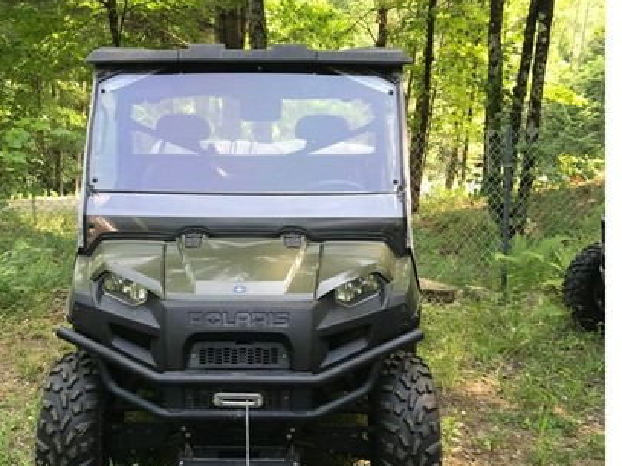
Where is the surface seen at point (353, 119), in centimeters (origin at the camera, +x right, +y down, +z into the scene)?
(21, -55, 372)

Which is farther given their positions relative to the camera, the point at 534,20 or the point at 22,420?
the point at 534,20

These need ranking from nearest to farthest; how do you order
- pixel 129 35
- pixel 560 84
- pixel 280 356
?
1. pixel 280 356
2. pixel 129 35
3. pixel 560 84

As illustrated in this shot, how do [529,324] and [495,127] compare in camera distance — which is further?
[495,127]

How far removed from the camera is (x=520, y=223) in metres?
7.94

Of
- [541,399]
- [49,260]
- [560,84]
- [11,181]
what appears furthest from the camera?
[560,84]

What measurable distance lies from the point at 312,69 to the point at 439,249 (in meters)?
5.52

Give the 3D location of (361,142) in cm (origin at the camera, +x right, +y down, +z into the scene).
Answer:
(24, -44, 368)

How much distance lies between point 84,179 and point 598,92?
689 cm

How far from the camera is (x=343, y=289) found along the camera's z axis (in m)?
3.01

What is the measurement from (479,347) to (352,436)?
2.66 metres

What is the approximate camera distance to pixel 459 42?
15.5 meters

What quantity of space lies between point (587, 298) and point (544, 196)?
181 centimetres

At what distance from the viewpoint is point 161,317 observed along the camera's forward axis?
284cm

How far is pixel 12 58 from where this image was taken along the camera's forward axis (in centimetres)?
1067

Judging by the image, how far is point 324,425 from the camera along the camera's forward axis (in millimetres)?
3240

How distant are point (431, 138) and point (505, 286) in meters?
13.1

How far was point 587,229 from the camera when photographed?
751cm

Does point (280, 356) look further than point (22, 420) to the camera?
No

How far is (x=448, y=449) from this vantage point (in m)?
4.12

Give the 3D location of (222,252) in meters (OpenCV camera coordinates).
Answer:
(-0.38, 0.09, 3.20)

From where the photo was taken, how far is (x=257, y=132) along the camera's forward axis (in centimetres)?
372

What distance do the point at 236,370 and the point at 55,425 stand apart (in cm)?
86
